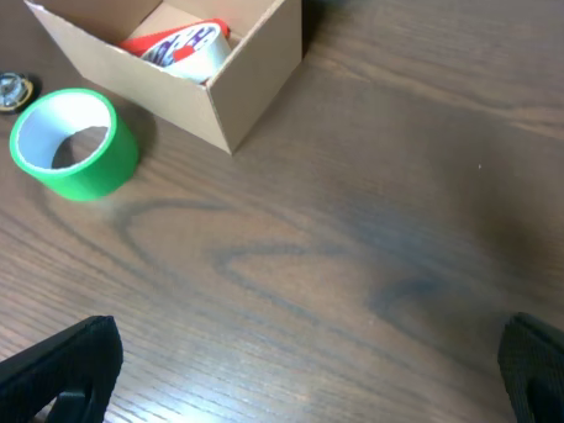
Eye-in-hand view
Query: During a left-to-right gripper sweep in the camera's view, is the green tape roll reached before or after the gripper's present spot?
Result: before
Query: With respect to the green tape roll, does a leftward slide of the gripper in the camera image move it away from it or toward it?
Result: toward it
